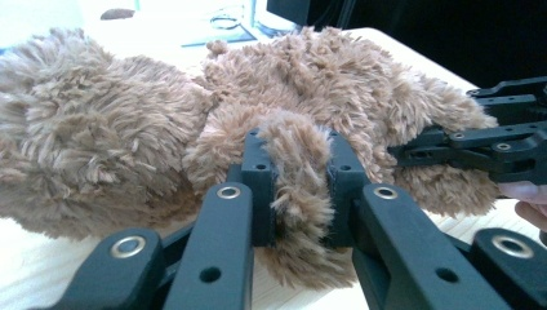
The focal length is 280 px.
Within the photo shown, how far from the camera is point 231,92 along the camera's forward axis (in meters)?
0.138

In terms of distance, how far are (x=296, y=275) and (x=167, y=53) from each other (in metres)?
0.411

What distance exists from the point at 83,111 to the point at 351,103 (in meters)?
0.114

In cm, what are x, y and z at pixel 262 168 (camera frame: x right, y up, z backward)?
(-0.3, -0.4, -8.6)

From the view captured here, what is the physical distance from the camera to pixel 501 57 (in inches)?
39.12

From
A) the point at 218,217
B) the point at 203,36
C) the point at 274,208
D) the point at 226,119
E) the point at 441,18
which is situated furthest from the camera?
the point at 203,36

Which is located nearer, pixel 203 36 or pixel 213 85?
pixel 213 85

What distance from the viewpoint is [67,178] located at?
10.1cm

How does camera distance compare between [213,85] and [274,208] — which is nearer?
[274,208]

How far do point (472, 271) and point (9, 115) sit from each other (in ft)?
0.474

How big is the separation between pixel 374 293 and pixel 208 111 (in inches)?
3.93

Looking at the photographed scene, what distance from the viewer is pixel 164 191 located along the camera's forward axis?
124 millimetres

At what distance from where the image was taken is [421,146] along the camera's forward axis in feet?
0.549

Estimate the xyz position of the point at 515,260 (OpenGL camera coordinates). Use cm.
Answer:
(4.7, -2.0, -5.4)

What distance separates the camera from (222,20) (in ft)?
6.700

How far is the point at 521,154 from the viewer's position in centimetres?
14.5

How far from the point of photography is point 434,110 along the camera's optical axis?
167mm
